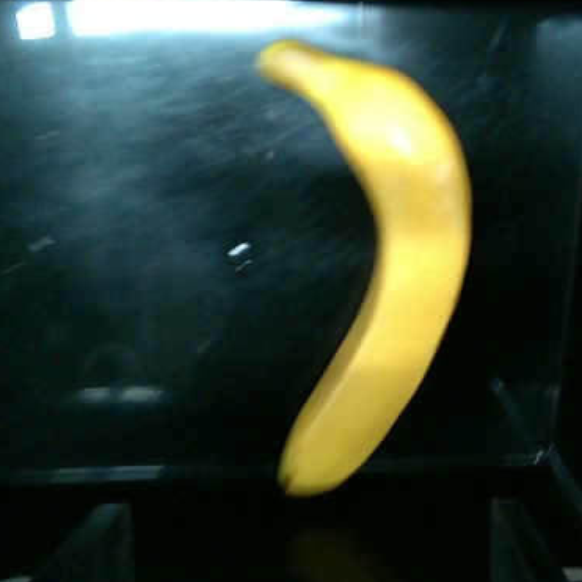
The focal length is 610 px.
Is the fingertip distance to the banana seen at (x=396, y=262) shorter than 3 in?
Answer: No.
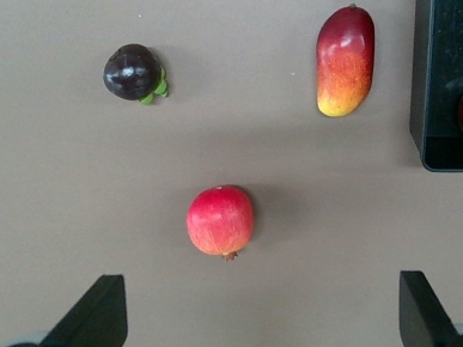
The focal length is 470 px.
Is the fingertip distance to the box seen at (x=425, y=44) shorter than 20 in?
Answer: Yes.
